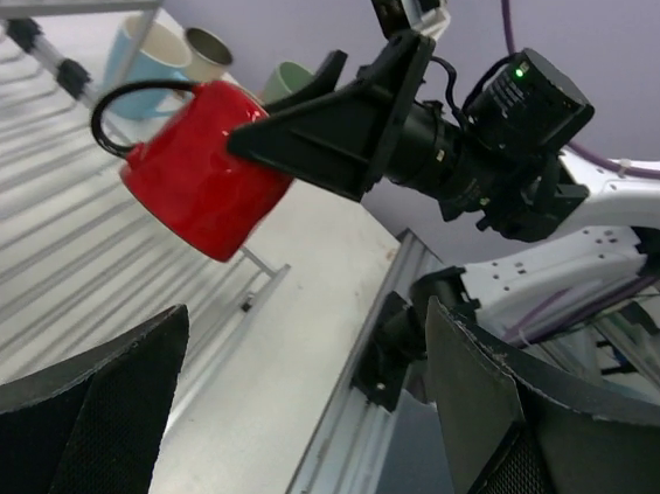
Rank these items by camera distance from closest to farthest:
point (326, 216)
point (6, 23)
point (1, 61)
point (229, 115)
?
point (229, 115)
point (6, 23)
point (1, 61)
point (326, 216)

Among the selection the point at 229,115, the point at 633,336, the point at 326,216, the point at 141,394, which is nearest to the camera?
the point at 141,394

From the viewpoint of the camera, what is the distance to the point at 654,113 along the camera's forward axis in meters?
0.687

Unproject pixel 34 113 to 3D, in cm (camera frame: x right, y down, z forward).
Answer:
(-32.3, -14.5, 49.3)

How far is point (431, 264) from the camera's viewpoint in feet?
2.858

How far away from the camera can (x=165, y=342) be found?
0.416ft

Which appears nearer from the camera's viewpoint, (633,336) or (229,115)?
(229,115)

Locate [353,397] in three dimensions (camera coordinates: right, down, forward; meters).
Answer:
(0.029, 0.184, 0.555)

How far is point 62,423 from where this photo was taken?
0.258 ft

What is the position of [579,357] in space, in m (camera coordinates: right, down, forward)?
(0.610, 0.271, 1.099)

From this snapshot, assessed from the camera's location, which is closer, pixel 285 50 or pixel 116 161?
pixel 116 161

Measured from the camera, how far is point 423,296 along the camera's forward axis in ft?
1.842

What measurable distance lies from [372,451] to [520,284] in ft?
0.851

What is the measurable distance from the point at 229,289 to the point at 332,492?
0.805 ft

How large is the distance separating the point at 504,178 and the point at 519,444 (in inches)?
11.58

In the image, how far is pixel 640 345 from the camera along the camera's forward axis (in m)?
1.356

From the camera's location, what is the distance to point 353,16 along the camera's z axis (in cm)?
74.7

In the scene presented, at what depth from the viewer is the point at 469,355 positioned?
109 millimetres

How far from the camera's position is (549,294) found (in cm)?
54.0

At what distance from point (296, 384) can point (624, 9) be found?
68.0 cm

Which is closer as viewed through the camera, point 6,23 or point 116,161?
point 6,23

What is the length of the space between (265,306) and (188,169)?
316mm

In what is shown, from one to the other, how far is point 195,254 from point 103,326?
5.58 inches
